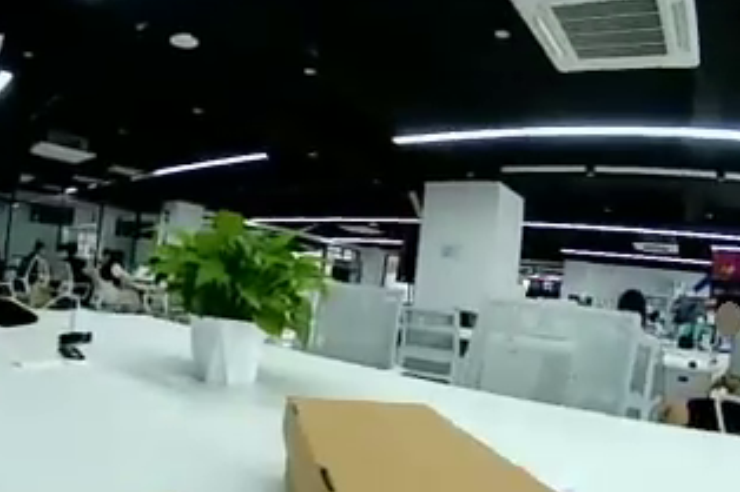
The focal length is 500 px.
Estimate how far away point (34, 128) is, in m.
4.980
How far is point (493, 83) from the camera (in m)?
3.330
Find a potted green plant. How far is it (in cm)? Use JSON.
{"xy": [236, 276], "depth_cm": 90.6}
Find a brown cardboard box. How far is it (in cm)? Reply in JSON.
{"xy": [385, 476], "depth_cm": 30.1}
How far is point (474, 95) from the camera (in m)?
3.567
